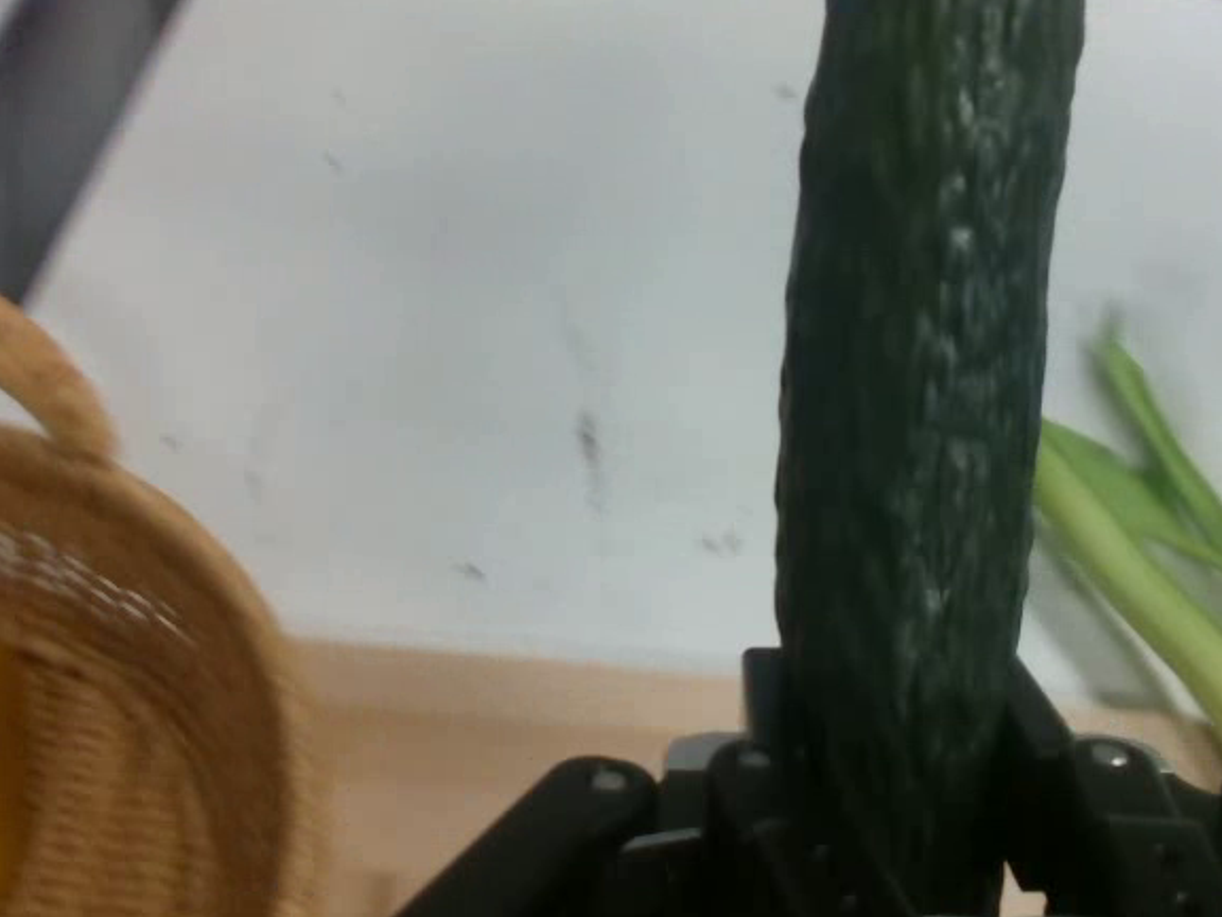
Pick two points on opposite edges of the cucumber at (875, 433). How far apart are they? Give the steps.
Real size ~ 2.9 cm
Edges: (780, 424), (1034, 448)
Size in the image = sqrt((1034 - 780)**2 + (448 - 424)**2) = 255 px
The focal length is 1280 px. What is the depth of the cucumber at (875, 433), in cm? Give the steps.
Distance from the camera = focal length * real size / size in the image = 1280 * 2.9 / 255 = 14.6 cm
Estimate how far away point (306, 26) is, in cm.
52.4
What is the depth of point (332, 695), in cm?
40.7
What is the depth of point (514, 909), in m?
0.109
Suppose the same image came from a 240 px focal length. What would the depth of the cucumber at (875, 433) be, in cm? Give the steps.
Distance from the camera = focal length * real size / size in the image = 240 * 2.9 / 255 = 2.7 cm
